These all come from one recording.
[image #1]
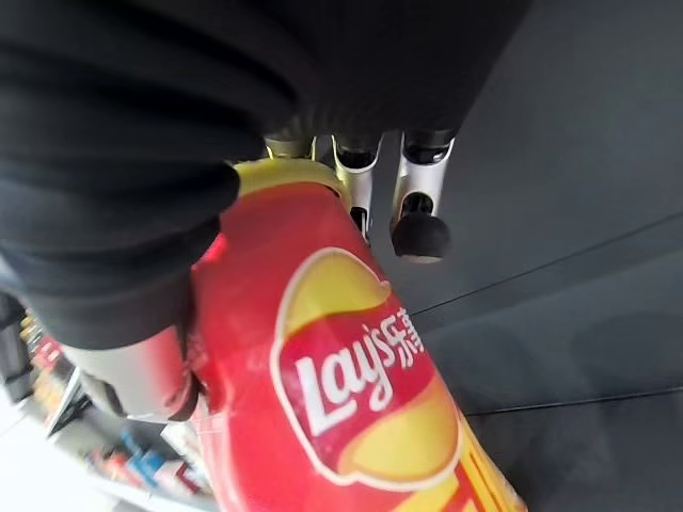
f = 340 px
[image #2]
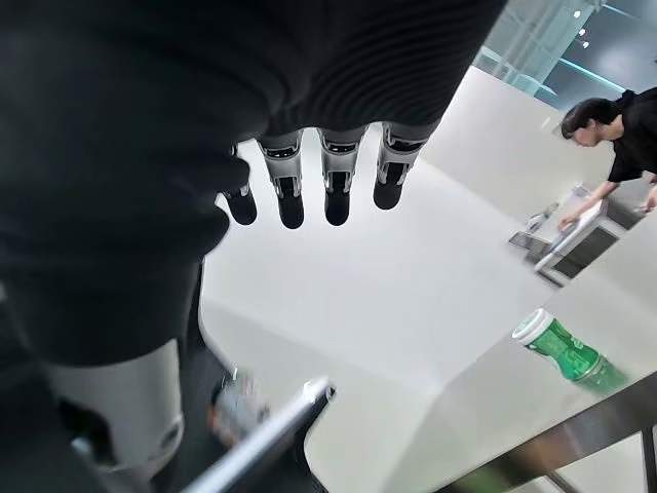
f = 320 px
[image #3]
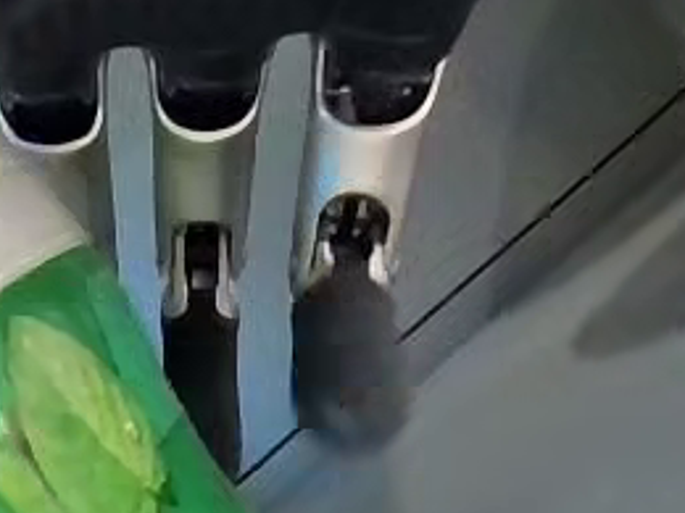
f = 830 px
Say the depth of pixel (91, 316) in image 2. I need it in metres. 0.054
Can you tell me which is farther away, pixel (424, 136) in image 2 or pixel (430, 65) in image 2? pixel (424, 136) in image 2
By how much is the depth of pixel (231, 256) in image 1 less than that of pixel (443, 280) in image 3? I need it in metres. 0.230
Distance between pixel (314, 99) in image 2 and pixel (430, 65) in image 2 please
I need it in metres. 0.024
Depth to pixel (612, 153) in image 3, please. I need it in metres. 0.314
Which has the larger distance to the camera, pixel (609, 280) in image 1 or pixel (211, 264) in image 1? pixel (609, 280) in image 1
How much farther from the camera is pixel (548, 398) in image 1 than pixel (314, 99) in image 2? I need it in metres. 0.383
